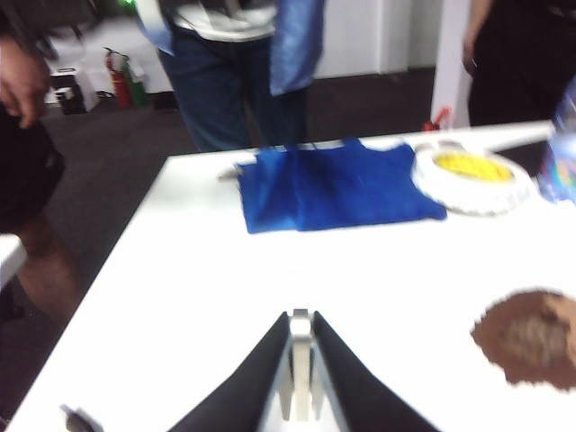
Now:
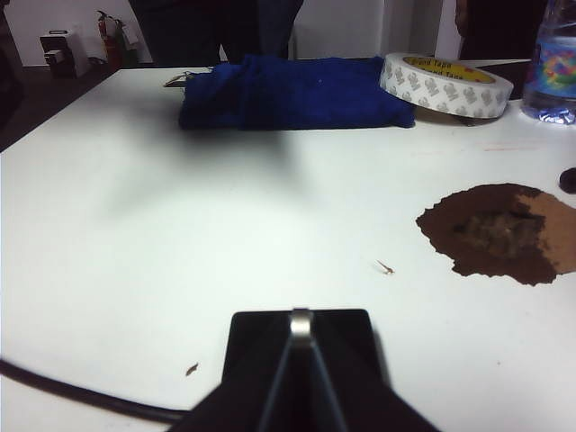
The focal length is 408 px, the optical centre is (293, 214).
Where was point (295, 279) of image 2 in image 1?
hidden
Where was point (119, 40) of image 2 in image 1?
[126, 74]
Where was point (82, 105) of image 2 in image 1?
[153, 206]
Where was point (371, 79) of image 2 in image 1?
[404, 171]
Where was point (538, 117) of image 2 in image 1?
[553, 200]
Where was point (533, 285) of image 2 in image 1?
[567, 390]
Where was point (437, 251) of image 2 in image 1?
[490, 360]
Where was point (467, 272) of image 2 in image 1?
[515, 380]
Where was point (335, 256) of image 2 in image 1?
[410, 372]
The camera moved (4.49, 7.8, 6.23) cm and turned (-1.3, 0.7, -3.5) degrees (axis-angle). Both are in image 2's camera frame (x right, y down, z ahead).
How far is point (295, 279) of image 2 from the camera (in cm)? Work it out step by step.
In image 1: hidden, so can't triangulate
Depth ≈ 19.0 cm
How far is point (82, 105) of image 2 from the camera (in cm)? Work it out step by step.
In image 1: (153, 206)
Lens distortion: small
With the camera's turn undone = (153, 206) rotated by (1.3, -0.7, 3.5) degrees = (148, 188)
Parallax in y = 188 − 105 = 83 px
Pixels from centre = 188 − 214 = -26 px
Depth = (focal length × move down − pixels from centre × move ahead) / parallax = (408 × 7.8 − (-26) × 6.23) / 83 = (3182.4 − (-161.98)) / 83 = 3344.38 / 83 = 40.3 cm
